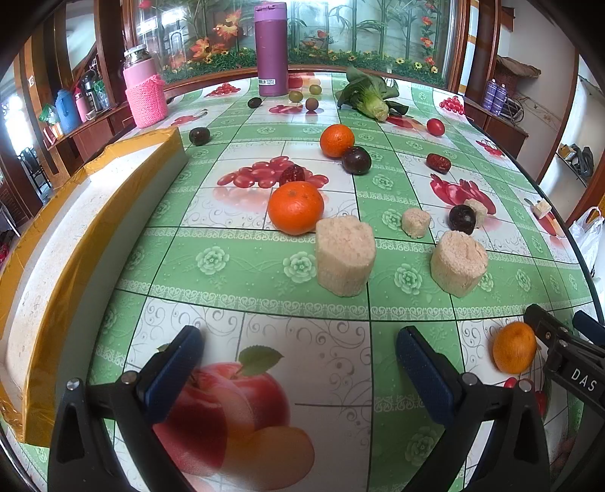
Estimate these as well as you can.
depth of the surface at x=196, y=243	14.9 centimeters
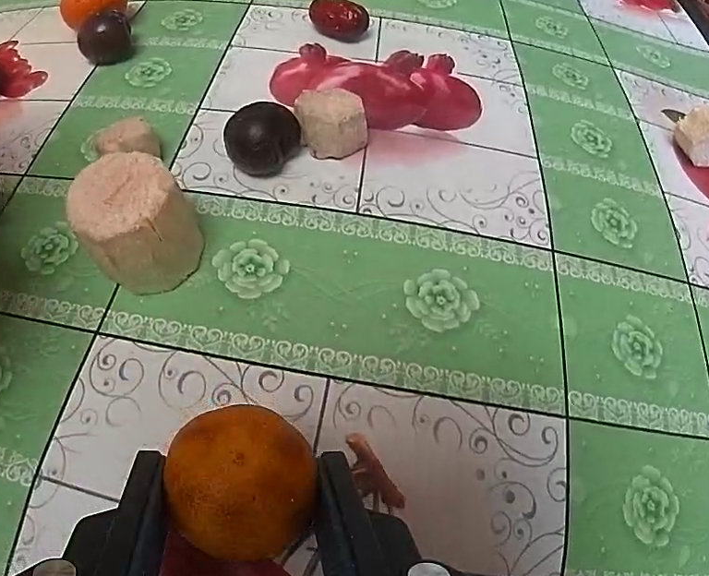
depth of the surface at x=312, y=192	18.9 centimeters
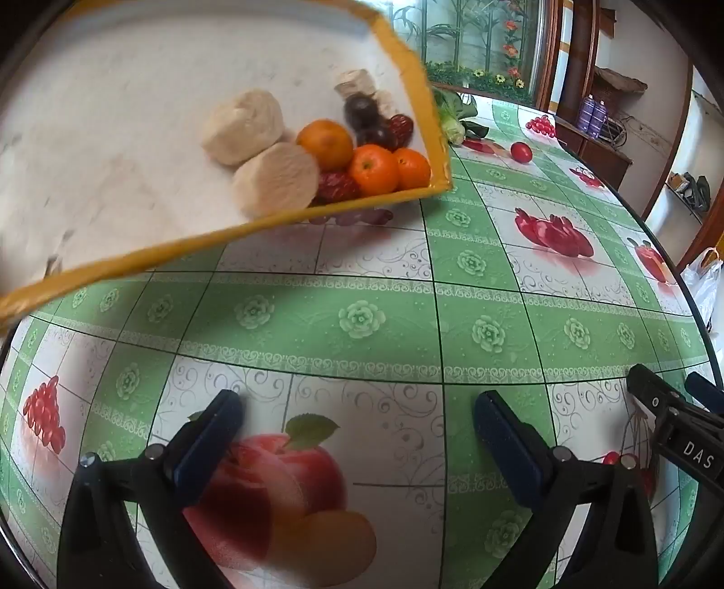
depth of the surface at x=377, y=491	9.0 centimeters
